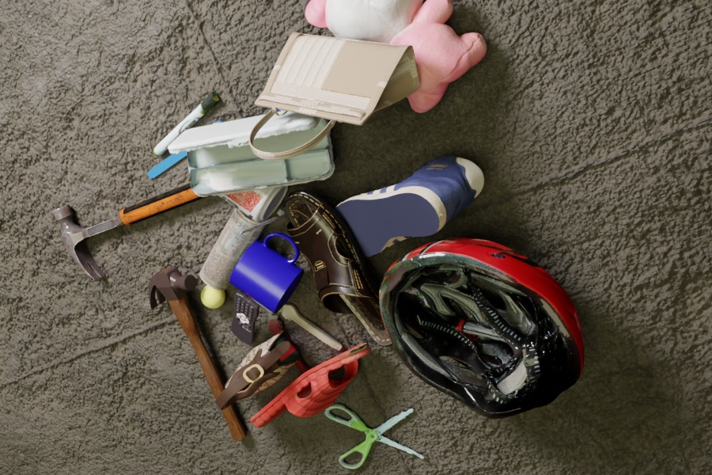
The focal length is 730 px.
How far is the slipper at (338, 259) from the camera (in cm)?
103.8
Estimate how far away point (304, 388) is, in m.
1.09
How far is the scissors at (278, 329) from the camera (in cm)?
115.2
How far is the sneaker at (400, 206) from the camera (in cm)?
99.0
